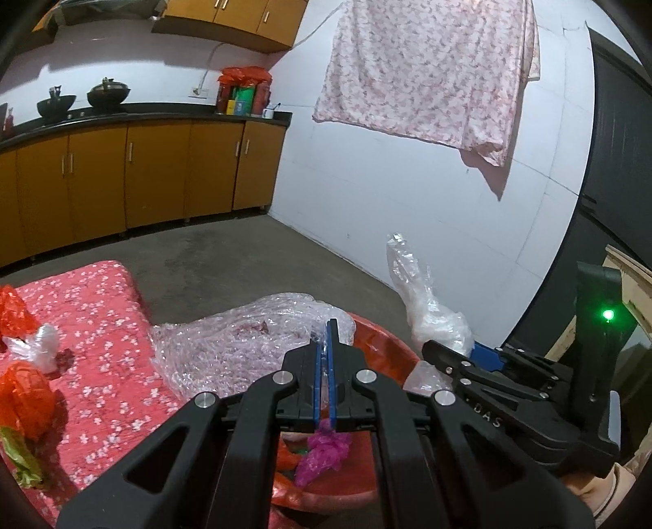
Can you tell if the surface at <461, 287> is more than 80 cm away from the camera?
yes
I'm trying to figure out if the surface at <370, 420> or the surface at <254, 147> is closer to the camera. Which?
The surface at <370, 420> is closer to the camera.
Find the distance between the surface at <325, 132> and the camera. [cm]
It's roughly 147.4 cm from the lens.
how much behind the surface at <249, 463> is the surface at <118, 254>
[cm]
About 100.6 cm further away.
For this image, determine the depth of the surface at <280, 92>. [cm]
Approximately 164.5 cm.
